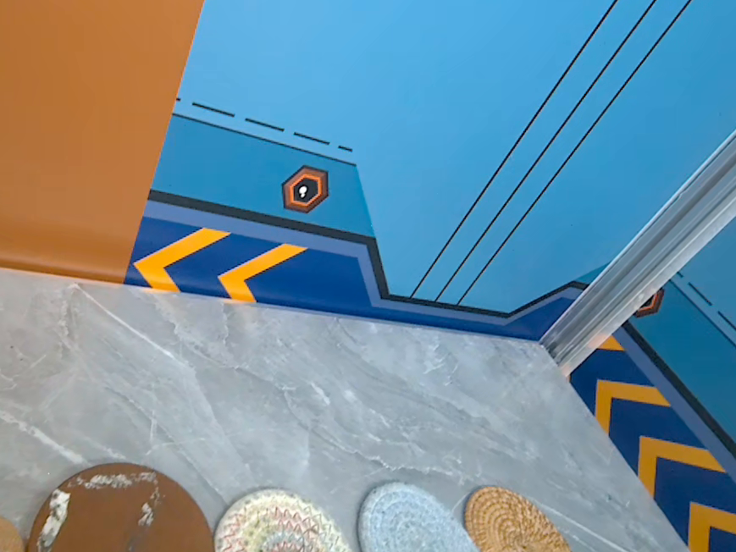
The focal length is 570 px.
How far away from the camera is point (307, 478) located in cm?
42.3

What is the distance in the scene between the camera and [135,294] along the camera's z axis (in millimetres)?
467

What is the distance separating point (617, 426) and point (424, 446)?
363 mm

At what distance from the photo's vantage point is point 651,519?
62.4 centimetres

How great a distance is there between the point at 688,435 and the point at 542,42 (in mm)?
452

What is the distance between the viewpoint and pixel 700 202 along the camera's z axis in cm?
72.5

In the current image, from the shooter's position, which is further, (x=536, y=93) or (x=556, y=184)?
(x=556, y=184)

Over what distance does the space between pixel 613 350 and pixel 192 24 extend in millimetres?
640

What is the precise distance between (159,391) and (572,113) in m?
0.447

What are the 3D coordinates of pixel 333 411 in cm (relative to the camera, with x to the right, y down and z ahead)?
(-3.4, 11.2, 49.2)

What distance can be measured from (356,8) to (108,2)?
175 mm

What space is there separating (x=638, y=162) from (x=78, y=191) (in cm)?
56.6

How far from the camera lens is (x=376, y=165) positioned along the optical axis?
1.761 ft

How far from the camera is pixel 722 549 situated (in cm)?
66.4

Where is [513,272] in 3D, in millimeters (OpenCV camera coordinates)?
(163, 0, 719)

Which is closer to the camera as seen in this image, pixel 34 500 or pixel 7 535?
pixel 7 535

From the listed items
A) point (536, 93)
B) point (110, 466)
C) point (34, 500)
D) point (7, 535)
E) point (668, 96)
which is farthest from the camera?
point (668, 96)

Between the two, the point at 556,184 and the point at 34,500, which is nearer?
the point at 34,500

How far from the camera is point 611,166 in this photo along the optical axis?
66.3 cm

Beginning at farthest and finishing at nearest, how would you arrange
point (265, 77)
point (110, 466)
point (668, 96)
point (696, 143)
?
point (696, 143) > point (668, 96) > point (265, 77) > point (110, 466)

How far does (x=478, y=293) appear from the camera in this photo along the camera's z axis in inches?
28.34

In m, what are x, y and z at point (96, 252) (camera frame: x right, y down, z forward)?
(-0.240, -0.019, 0.468)

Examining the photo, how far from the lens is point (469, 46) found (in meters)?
0.498
